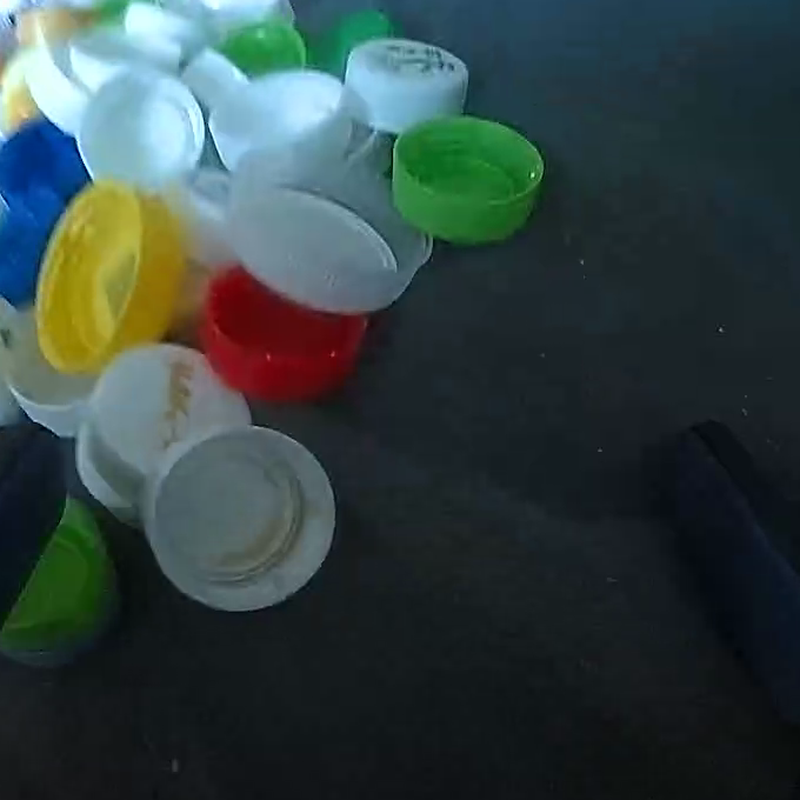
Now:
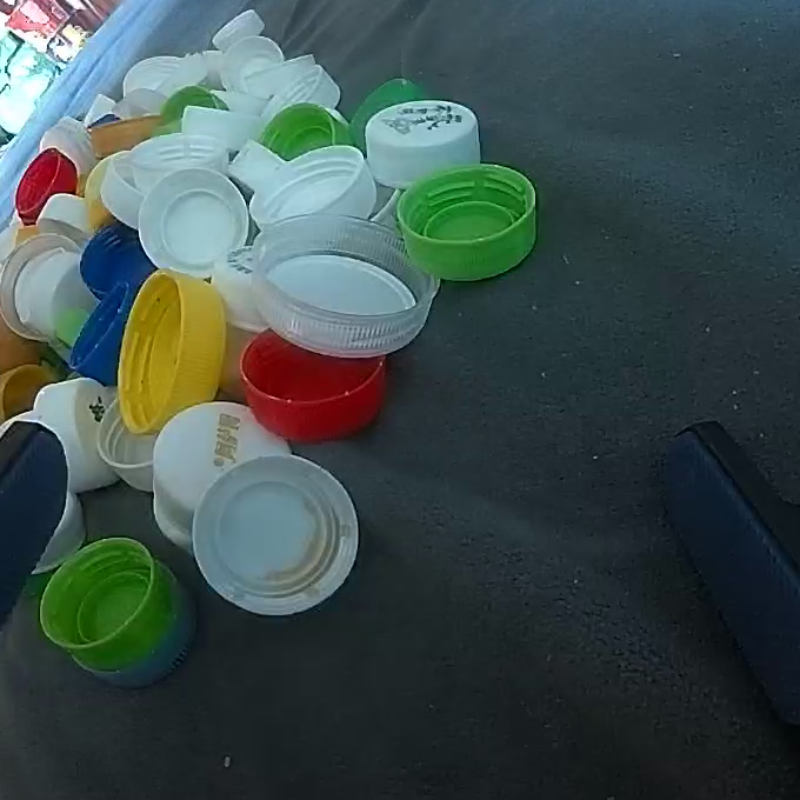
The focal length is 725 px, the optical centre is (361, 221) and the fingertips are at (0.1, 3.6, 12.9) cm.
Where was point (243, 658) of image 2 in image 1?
[192, 647]
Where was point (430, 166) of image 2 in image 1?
[417, 112]
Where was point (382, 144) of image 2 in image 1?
[364, 79]
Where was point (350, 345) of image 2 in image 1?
[328, 299]
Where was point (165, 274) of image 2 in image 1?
[103, 188]
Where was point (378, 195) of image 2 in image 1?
[353, 136]
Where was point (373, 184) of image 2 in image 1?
[349, 122]
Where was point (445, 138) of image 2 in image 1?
[436, 84]
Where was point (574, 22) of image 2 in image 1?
out of view
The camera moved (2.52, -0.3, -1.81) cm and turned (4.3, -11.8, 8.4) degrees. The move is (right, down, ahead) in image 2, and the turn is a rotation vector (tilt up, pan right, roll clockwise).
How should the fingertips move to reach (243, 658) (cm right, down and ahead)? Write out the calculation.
In image 1: (192, 647)
Lens distortion: large, but it mostly cancels out here
With the camera's turn undone = (192, 647) rotated by (-4.3, 11.8, -8.4) degrees = (409, 725)
Shift in x = 409 - 243 = 166 px
Pixels from centre = 409 - 361 = 48 px
Depth = (focal length × move right - pixels from centre × move ahead) / shift = (725 × 2.52 - 48 × (-1.81)) / 166 = (1827 - (-86.88)) / 166 = 1913.88 / 166 = 11.5 cm
Right of the camera ≈ -2.2 cm
Down from the camera ≈ 8.0 cm
From the fingertips = (right, down, depth) - fingertips = (-2.2, 8.0, 11.5) - (0.1, 3.6, 12.9) = (-2.3, 4.4, -1.4) cm
Would closing now pinch that exact spot? no
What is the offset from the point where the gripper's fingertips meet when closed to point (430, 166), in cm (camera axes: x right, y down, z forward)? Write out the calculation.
In image 1: (417, 112)
Lens distortion: small
With the camera's turn undone = (417, 112) rotated by (-4.3, 11.8, -8.4) degrees = (557, 146)
Shift in x = 557 - 430 = 127 px
Pixels from centre = 557 - 361 = 196 px
Depth = (focal length × move right - pixels from centre × move ahead) / shift = (725 × 2.52 - 196 × (-1.81)) / 127 = (1827 - (-354.76)) / 127 = 2181.76 / 127 = 17.2 cm
Right of the camera = (x - centre x) × depth / focal length = (430 - 361) × 17.2 / 725 = 1.6 cm
Down from the camera = (y - centre y) × depth / focal length = (166 - 221) × 17.2 / 725 = -1.3 cm
From the fingertips = (right, down, depth) - fingertips = (1.6, -1.3, 17.2) - (0.1, 3.6, 12.9) = (1.5, -4.9, 4.3) cm
Would closing now pinch that exact spot? no
